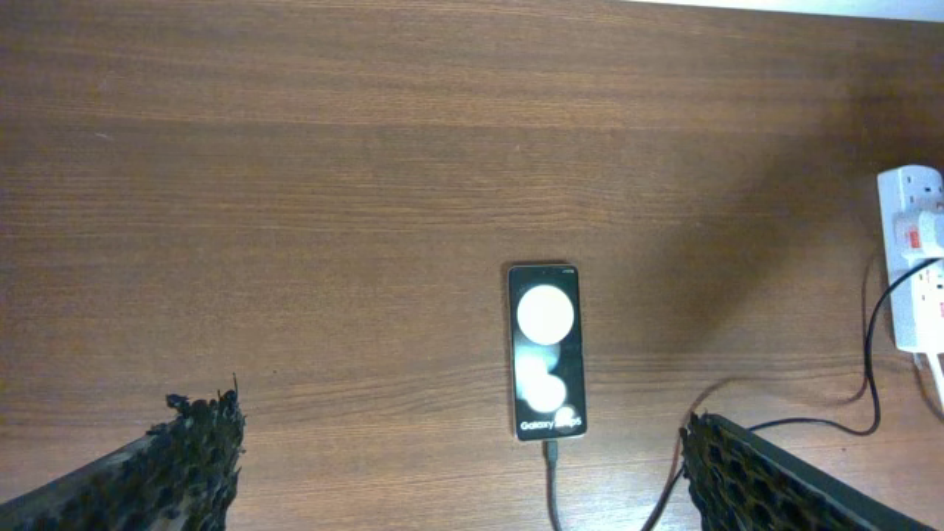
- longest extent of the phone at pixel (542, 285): 16 cm
